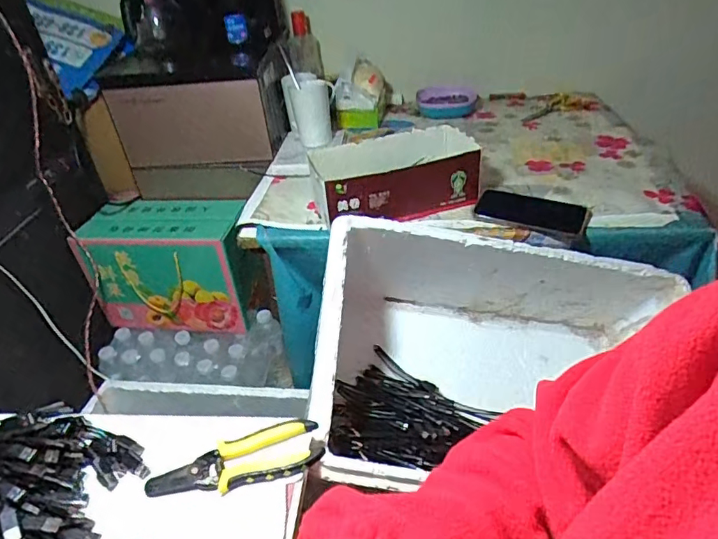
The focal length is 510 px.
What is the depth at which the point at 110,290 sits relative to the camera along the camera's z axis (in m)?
1.052

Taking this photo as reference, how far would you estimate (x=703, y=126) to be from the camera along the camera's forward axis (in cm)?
118.2

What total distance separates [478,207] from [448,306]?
17.3 cm

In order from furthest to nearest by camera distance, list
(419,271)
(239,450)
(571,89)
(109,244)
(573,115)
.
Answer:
(571,89) → (573,115) → (109,244) → (419,271) → (239,450)

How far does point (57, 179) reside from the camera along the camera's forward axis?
96.2 cm

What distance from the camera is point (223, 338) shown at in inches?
42.27

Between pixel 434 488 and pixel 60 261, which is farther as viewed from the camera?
pixel 60 261

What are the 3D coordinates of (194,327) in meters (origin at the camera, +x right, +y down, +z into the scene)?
(-0.352, 0.123, 1.094)

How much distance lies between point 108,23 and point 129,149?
0.272m

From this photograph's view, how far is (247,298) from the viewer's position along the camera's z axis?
109.6 centimetres

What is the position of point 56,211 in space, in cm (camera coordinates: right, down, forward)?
(-56.1, -10.7, 95.0)

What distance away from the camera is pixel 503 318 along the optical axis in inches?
34.46

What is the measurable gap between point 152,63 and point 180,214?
336 millimetres

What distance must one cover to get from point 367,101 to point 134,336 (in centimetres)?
70.2

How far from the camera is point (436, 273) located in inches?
30.99

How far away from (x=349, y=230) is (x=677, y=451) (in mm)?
530

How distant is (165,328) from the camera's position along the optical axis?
1.110 m

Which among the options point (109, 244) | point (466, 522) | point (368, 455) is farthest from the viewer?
point (109, 244)

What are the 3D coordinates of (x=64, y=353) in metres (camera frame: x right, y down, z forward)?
(-0.530, 0.151, 0.922)

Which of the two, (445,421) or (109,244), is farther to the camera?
(109,244)

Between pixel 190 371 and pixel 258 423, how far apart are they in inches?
21.61

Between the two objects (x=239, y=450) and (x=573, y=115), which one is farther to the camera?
(x=573, y=115)

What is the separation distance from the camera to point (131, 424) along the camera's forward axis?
56.5cm
